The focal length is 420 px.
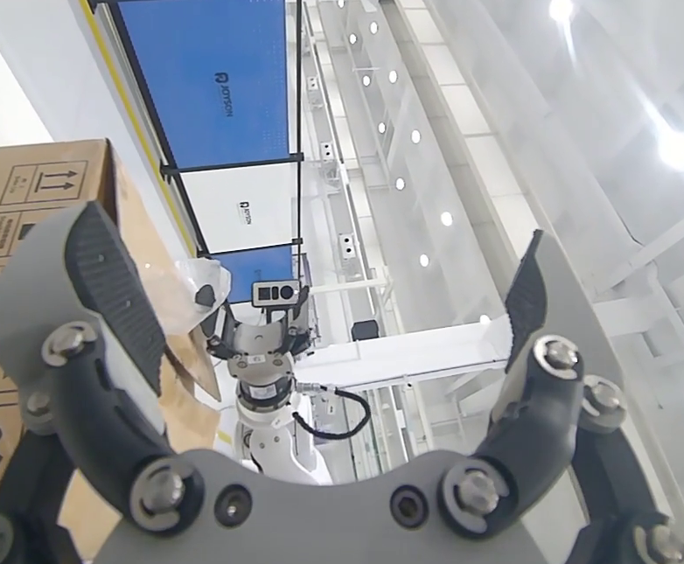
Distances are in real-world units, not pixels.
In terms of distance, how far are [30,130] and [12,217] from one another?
11.40 inches

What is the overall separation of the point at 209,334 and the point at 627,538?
40.0 centimetres

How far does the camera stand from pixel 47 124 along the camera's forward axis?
1.568m

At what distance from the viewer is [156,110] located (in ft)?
9.060

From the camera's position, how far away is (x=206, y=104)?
2.806m

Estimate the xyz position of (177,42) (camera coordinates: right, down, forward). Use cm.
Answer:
(-101.7, -146.4, 231.5)

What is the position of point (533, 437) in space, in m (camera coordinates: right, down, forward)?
(0.033, 0.027, 0.078)

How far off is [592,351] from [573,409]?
1.5cm

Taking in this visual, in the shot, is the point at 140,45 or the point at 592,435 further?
the point at 140,45

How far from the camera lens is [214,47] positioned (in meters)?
2.398

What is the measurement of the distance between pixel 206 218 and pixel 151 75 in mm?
1715

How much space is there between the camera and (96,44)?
2.044 meters

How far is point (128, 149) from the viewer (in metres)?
2.542

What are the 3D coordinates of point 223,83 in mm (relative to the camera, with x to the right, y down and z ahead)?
(-813, -1357, 2666)

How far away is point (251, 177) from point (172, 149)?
0.738 meters

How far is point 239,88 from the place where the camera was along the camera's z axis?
8.967 feet

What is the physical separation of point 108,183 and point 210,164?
339.7 cm

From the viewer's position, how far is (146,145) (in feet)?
9.498

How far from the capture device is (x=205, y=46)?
238.5 centimetres
